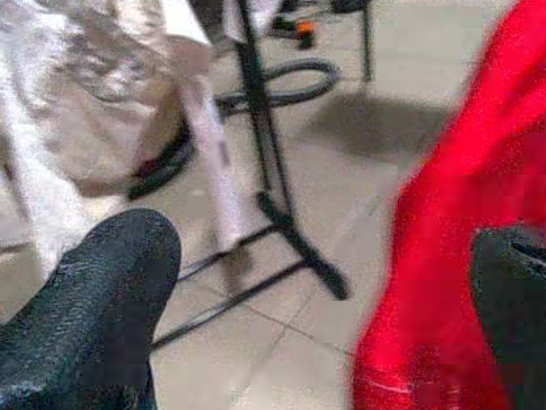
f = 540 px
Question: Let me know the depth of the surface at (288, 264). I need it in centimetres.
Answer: Relative to the camera, the surface at (288, 264) sits at a depth of 119.0 cm.

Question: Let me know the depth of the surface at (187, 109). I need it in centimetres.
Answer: Relative to the camera, the surface at (187, 109) sits at a depth of 81.5 cm.

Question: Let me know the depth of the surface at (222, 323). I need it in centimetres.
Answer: Relative to the camera, the surface at (222, 323) sits at a depth of 110.8 cm.

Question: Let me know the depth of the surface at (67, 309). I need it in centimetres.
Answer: Relative to the camera, the surface at (67, 309) sits at a depth of 6.7 cm.

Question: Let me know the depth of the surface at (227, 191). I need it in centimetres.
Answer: Relative to the camera, the surface at (227, 191) sits at a depth of 92.1 cm.

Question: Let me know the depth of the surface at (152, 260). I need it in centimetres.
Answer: Relative to the camera, the surface at (152, 260) sits at a depth of 8.7 cm.

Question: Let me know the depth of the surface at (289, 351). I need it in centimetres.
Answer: In this image, the depth of the surface at (289, 351) is roughly 103.1 cm.

